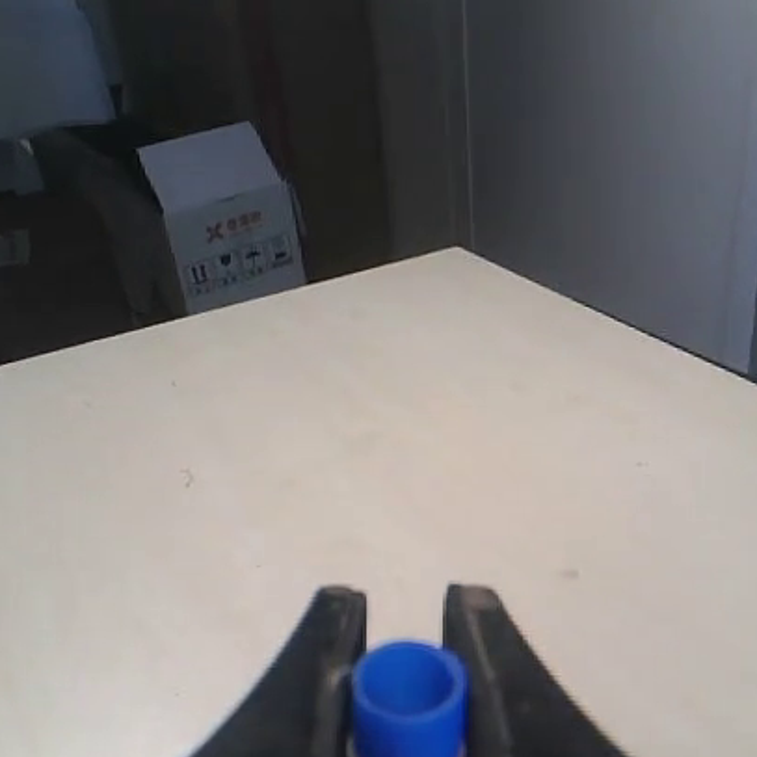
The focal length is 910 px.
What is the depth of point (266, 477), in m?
0.480
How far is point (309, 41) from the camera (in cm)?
154.5
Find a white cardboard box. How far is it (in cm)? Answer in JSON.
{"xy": [218, 205], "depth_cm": 140.0}
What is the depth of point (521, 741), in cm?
8.0
